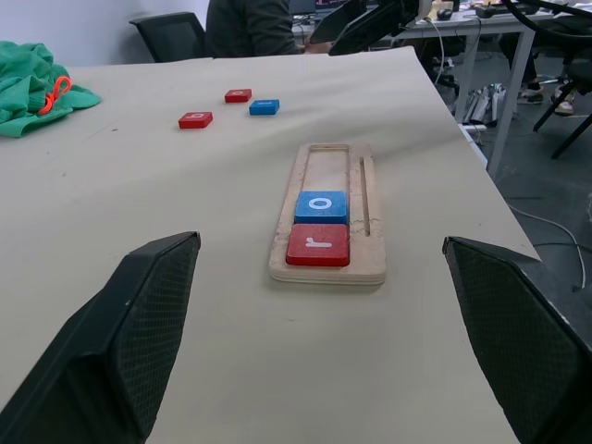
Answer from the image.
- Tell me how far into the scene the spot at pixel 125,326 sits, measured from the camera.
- 60 mm
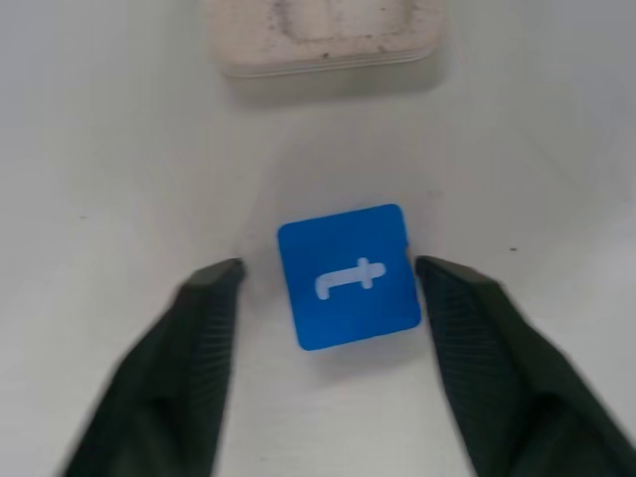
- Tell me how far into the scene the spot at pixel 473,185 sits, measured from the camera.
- 114 mm
